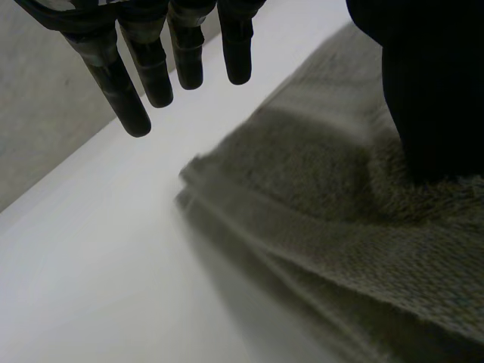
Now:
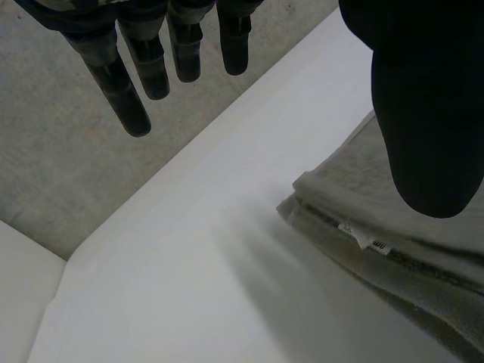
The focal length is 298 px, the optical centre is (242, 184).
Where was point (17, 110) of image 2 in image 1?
out of view
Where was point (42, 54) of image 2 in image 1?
out of view
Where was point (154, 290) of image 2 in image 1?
[19, 310]
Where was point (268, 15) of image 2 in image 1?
out of view
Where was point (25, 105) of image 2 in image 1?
out of view
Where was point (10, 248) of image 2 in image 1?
out of view
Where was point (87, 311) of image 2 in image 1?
out of view
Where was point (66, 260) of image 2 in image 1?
out of view
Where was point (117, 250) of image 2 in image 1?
out of view
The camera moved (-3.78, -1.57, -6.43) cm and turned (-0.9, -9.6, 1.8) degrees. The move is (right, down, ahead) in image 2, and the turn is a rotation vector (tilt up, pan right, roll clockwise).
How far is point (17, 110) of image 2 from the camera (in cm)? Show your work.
In image 1: out of view, so can't triangulate
Depth by eye ~ 56.6 cm
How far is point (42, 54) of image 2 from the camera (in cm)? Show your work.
In image 1: out of view, so can't triangulate
Depth by eye ~ 55.3 cm
